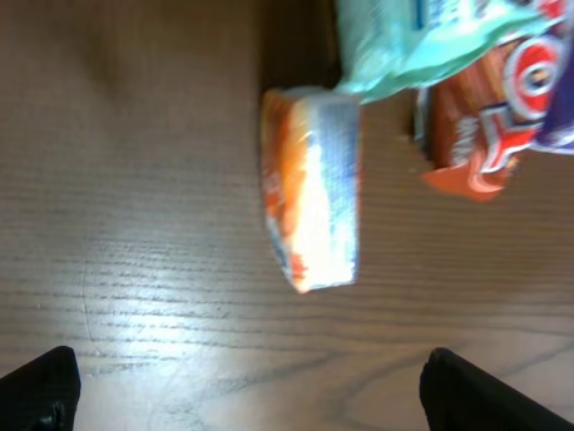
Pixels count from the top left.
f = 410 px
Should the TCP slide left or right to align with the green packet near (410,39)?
right
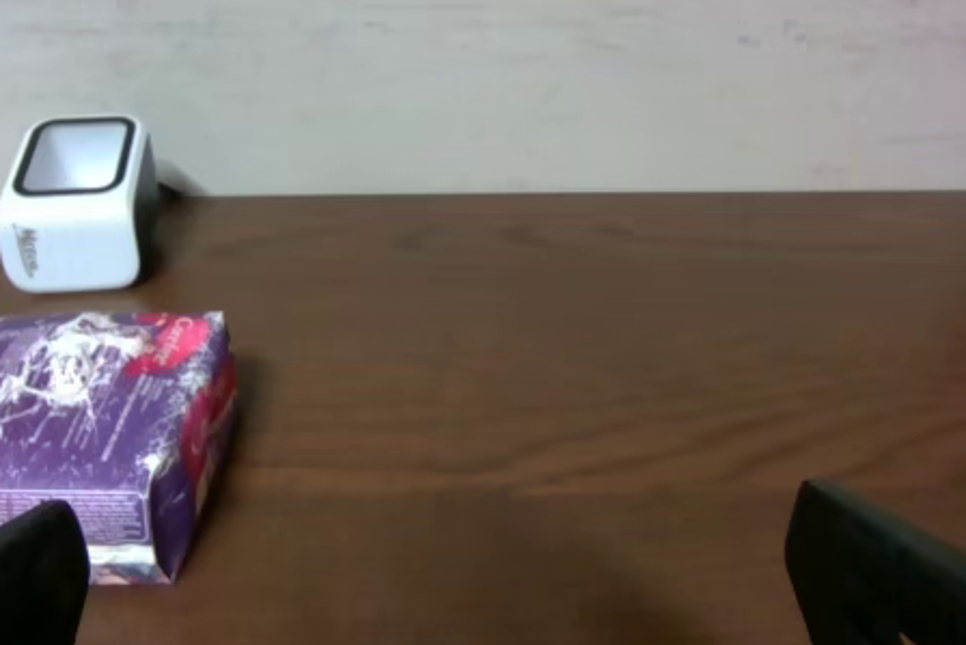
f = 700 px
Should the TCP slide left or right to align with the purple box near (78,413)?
left
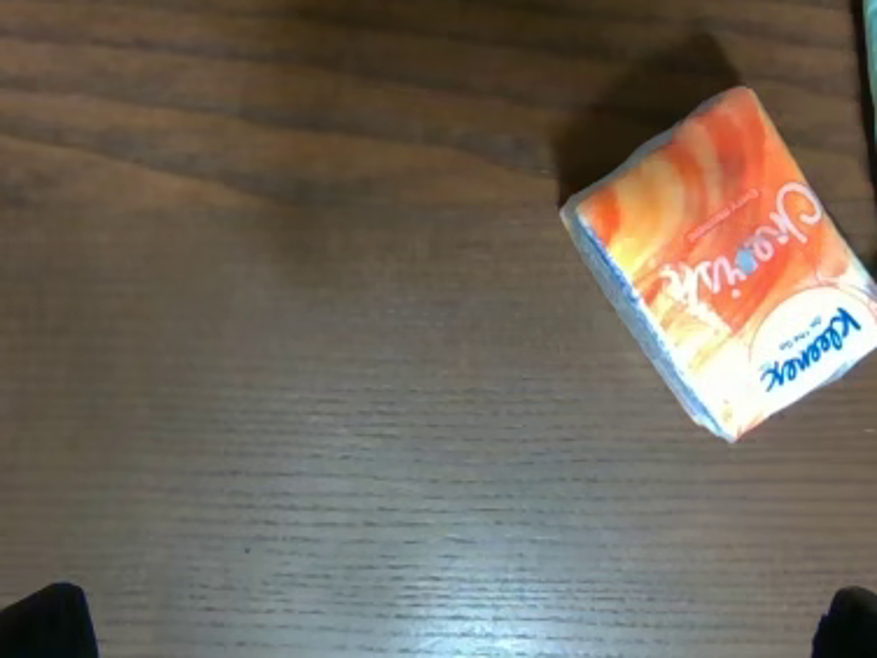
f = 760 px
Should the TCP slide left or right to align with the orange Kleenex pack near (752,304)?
right
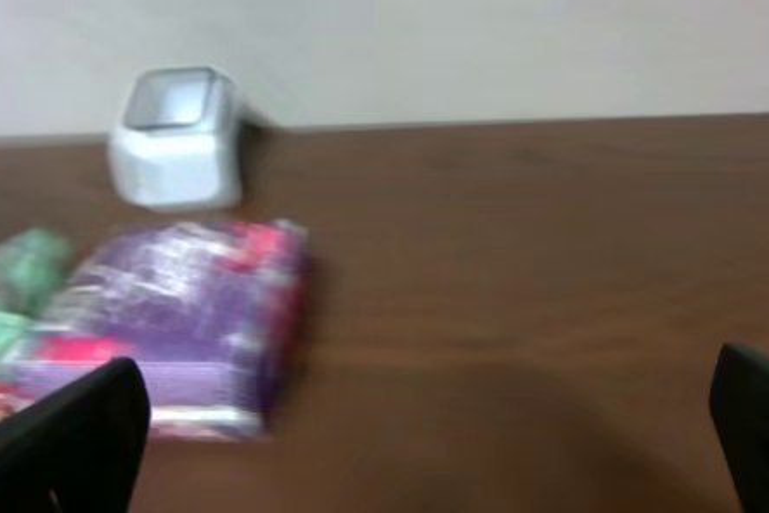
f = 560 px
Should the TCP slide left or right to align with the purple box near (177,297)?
left
